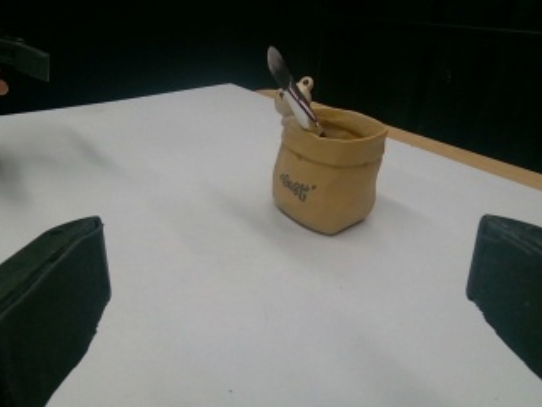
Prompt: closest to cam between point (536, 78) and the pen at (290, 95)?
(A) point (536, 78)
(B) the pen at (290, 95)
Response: (B) the pen at (290, 95)

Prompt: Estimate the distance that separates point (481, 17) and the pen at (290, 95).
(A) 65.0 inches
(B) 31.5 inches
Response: (A) 65.0 inches

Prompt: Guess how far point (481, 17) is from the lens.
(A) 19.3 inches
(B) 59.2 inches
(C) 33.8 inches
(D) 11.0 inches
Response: (B) 59.2 inches

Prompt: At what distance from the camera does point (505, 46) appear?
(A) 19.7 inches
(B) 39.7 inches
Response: (B) 39.7 inches

